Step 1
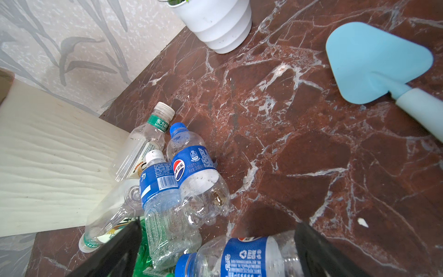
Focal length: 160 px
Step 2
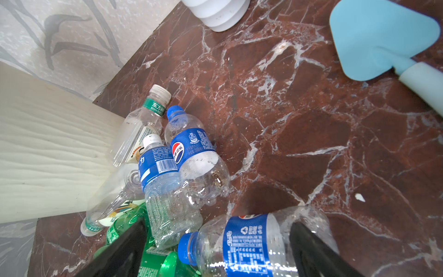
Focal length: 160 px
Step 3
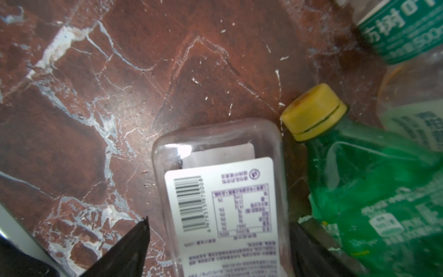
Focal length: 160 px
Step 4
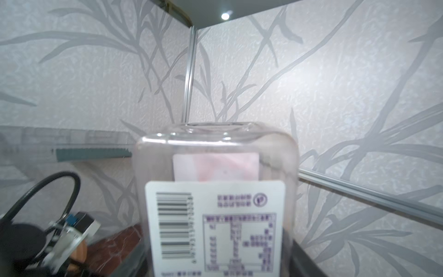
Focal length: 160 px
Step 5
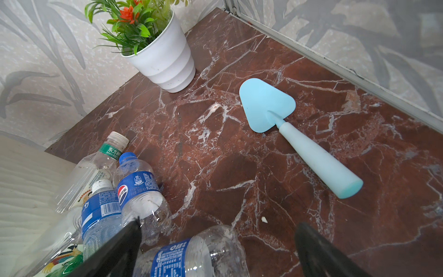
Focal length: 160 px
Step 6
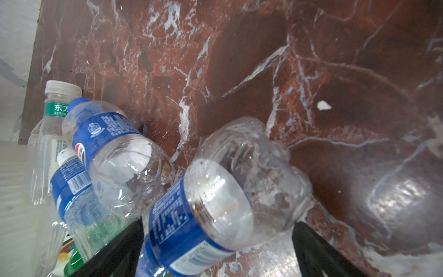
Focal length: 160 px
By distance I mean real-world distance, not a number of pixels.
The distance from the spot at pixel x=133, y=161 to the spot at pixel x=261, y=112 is 108 mm.
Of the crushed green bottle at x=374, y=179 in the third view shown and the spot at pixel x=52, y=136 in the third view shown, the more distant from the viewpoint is the spot at pixel x=52, y=136 in the third view shown.
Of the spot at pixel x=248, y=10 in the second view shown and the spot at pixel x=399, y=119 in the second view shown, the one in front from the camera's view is the spot at pixel x=399, y=119 in the second view shown.
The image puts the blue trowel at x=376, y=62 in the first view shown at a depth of 167 mm.
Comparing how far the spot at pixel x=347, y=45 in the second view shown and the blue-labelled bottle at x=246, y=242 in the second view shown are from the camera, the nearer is the blue-labelled bottle at x=246, y=242 in the second view shown.
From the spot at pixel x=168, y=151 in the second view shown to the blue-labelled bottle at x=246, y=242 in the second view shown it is 157 mm.
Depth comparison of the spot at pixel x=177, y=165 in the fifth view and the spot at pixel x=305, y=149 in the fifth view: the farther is the spot at pixel x=177, y=165 in the fifth view.
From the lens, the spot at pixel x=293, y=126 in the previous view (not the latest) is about 207 mm away.
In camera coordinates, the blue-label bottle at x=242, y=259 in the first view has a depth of 133 mm.
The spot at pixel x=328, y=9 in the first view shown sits 225 mm from the camera.
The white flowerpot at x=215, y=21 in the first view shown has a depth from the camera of 244 mm.
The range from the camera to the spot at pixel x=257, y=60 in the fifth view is 310 mm.
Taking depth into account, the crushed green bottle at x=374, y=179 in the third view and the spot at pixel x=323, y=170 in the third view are 23 mm apart.
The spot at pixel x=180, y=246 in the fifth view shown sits 166 mm from the camera.
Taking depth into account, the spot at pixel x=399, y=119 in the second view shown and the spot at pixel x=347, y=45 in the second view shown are 87 mm apart.
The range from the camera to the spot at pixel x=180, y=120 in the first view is 330 mm.
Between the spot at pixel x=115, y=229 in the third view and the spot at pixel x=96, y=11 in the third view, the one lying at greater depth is the spot at pixel x=115, y=229 in the third view.
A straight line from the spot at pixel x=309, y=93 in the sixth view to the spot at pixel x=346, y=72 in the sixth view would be 21 mm long.
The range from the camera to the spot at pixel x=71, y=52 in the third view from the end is 515 mm.
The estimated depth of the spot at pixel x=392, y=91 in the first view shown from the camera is 152 mm.
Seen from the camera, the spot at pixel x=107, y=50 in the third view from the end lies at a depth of 589 mm.
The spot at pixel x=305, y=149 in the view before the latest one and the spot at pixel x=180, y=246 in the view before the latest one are 172 mm apart.
